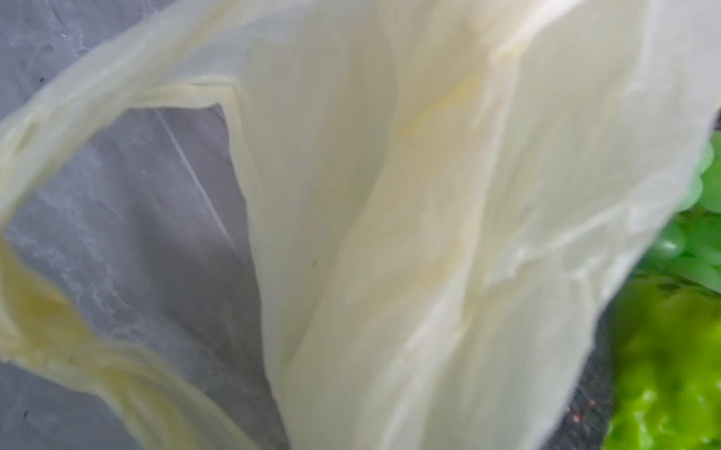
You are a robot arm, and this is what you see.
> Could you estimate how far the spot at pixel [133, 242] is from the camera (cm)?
12.6 centimetres.
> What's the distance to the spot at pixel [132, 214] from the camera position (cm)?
12.8 centimetres.
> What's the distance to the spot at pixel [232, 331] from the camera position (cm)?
13.1 centimetres.
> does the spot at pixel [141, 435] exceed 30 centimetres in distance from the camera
Nope.
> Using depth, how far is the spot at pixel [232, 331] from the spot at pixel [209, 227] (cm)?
3.4 centimetres.
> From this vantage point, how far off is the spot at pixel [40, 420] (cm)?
11.3 centimetres.
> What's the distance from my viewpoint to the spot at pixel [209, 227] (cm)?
13.4 centimetres.
